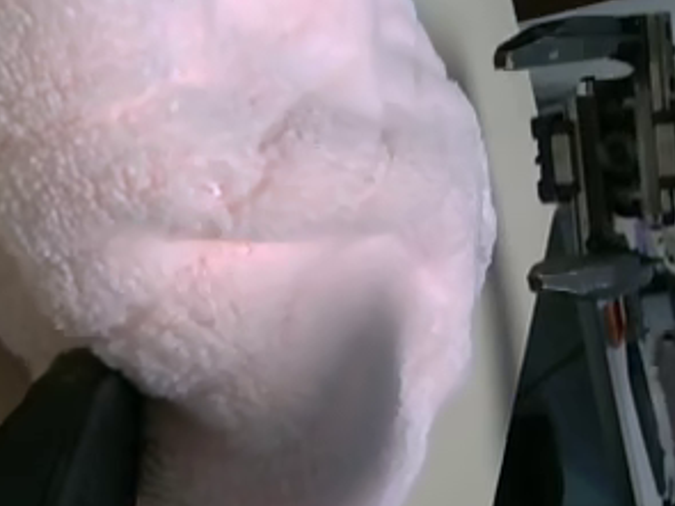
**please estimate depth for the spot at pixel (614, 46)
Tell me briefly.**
Looks like 31.5 cm.

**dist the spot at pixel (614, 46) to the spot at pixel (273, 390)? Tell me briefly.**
Best guess: 24.6 cm.

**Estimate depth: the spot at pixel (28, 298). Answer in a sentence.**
I'd say 10.8 cm.

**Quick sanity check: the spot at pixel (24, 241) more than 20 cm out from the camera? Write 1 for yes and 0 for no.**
0

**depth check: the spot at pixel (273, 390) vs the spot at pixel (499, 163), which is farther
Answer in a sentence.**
My answer is the spot at pixel (499, 163).

